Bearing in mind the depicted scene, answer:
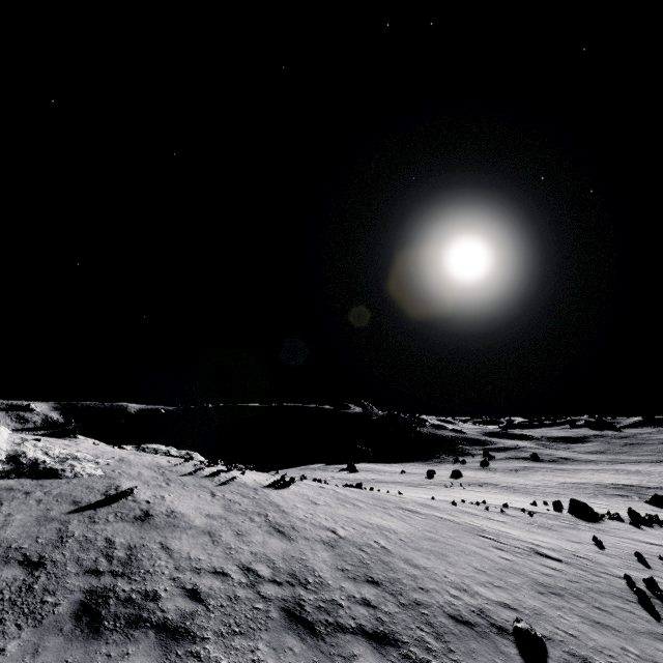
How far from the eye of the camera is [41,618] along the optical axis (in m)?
6.14

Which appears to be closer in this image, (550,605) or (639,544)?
(550,605)

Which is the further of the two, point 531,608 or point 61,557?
point 531,608

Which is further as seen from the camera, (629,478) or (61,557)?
(629,478)

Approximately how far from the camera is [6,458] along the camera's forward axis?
493 inches

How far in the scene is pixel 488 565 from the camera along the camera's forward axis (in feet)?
38.2

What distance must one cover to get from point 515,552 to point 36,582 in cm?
1542

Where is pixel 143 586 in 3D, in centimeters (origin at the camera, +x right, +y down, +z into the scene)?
(-422, 573, 743)

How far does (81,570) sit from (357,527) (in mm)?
8931

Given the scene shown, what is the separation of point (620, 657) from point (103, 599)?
11.7 m

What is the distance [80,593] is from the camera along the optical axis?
693 cm

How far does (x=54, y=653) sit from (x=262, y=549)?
17.2 ft

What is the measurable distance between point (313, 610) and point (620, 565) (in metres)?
14.2

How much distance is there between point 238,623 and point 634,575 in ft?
50.1

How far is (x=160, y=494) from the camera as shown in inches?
494

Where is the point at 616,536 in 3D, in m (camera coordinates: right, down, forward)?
(16.36, 11.73, 19.00)

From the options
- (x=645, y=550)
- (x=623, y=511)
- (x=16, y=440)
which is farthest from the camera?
(x=623, y=511)

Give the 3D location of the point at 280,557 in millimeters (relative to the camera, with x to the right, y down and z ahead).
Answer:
(-1499, 6615, 9688)

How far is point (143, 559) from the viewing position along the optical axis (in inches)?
331

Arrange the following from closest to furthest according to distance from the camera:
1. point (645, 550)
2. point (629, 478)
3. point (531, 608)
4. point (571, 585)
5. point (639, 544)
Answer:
point (531, 608) → point (571, 585) → point (645, 550) → point (639, 544) → point (629, 478)

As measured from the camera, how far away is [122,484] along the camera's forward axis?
1295 centimetres

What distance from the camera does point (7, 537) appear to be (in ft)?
27.4

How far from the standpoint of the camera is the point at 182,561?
8.63 meters
